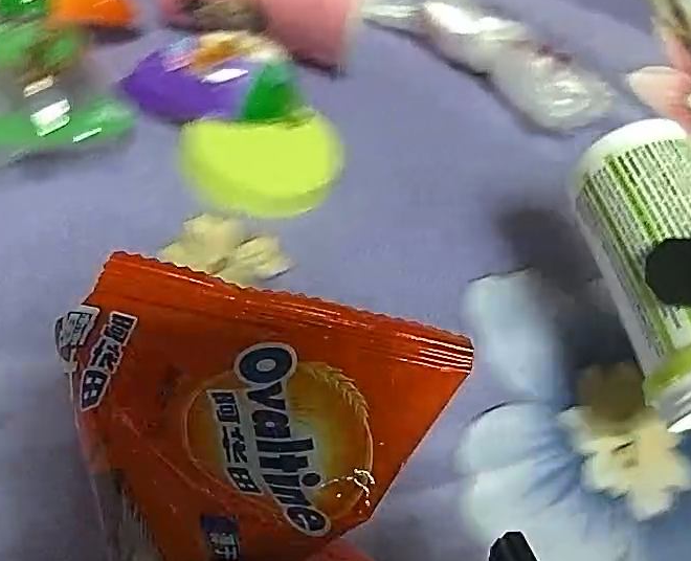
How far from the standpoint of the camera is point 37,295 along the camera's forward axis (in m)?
0.173

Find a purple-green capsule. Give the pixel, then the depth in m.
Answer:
(209, 75), 0.222 m

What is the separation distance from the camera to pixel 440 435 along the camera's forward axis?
0.192 meters

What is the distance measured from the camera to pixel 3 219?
0.185 metres

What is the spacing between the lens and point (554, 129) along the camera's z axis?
332 mm

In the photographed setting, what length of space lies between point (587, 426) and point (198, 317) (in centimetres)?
17.5

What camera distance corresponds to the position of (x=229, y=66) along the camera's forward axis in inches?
8.81

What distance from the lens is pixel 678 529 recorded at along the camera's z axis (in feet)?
0.674

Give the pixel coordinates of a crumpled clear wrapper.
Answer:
[504,49]

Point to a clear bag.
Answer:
(31,24)

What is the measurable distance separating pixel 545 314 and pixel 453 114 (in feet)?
0.376

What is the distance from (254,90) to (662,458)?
0.680 feet

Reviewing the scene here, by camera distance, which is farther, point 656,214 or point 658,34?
point 658,34

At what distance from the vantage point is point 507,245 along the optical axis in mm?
259

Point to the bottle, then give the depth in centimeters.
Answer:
(660, 196), 17.3 centimeters

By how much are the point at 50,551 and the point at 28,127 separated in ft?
0.421

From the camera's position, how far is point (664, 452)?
8.85 inches

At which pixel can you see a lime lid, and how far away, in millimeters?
(257, 163), 222 millimeters

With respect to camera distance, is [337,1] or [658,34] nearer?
[337,1]

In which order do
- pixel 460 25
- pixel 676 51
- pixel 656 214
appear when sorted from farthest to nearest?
pixel 676 51
pixel 460 25
pixel 656 214

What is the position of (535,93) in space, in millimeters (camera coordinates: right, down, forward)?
(93, -95, 302)

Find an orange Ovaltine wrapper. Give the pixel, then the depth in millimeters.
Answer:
(253,443), 89 millimeters

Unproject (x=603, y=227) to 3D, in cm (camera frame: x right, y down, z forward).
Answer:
(7.8, -1.8, 18.5)
